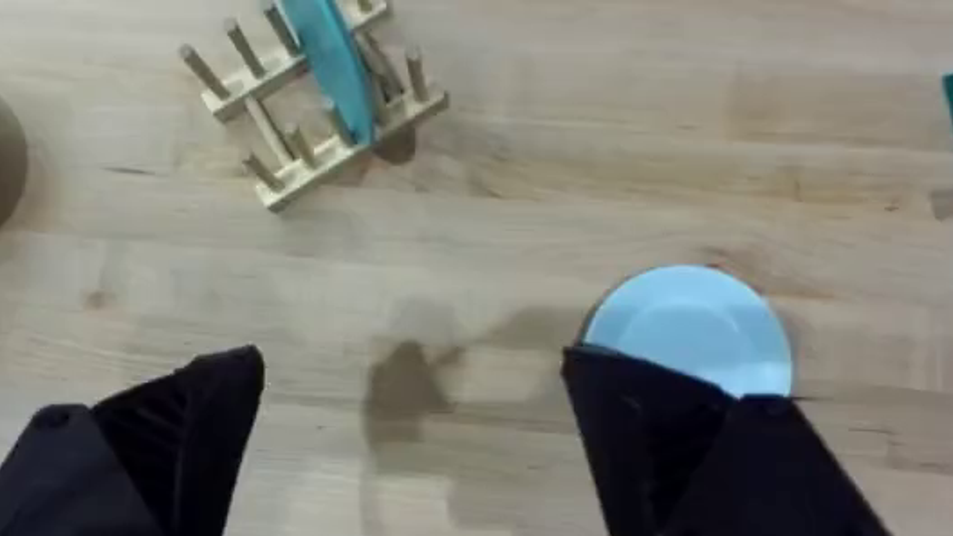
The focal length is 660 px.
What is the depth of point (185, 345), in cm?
40.6
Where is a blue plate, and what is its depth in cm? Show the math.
Position in the image: (690, 329)
Endpoints: (611, 292), (791, 356)
Size in pixels = √((791 − 611)² + (356 − 292)²) = 191 px
True size ≈ 10.4 cm
Distance = focal length × true size ÷ size in pixels = 660 × 10.4 ÷ 191 = 35.9 cm
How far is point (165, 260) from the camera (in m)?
0.412
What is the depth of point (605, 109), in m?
0.398
